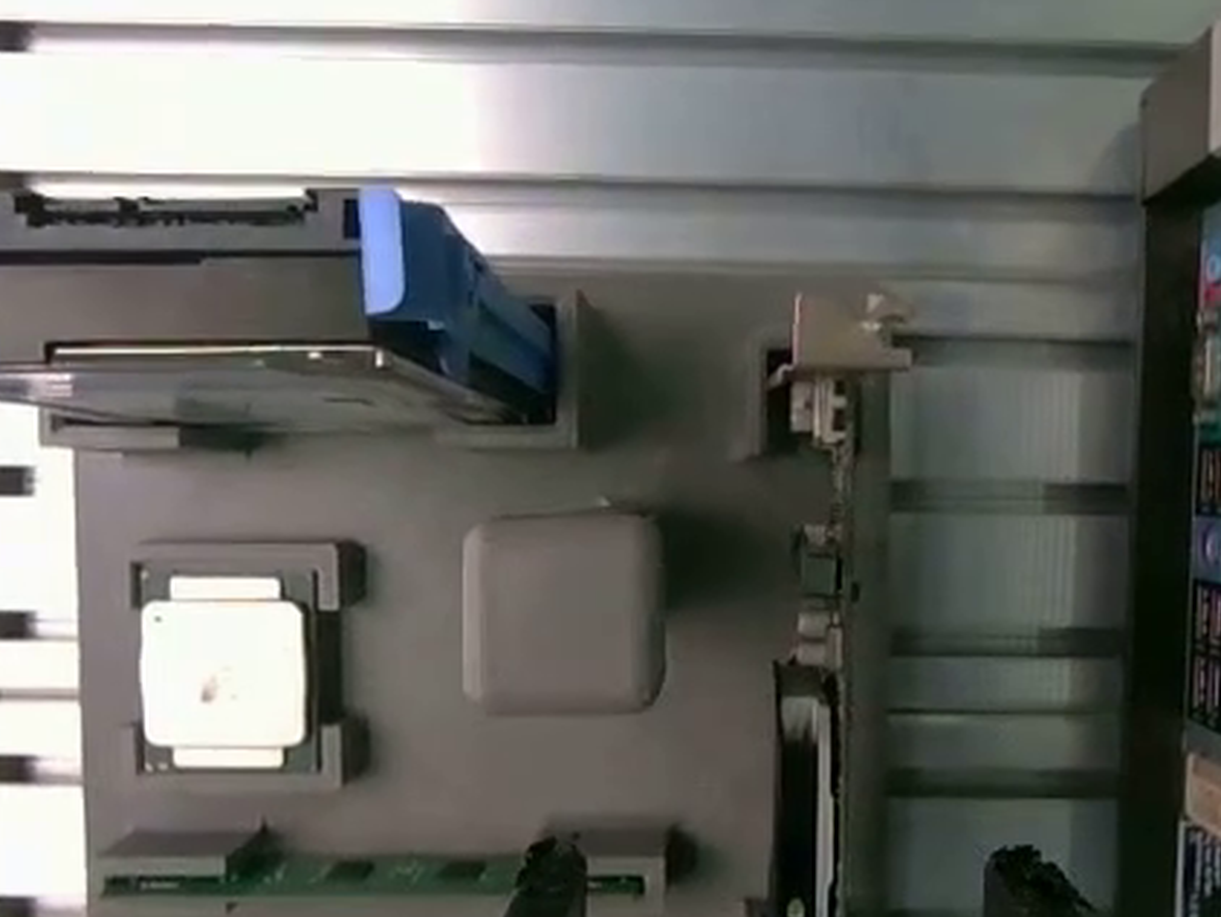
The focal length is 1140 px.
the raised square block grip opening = 1.2 inches.
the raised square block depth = 6.5 inches.
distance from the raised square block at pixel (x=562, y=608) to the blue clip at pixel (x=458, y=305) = 1.8 inches.
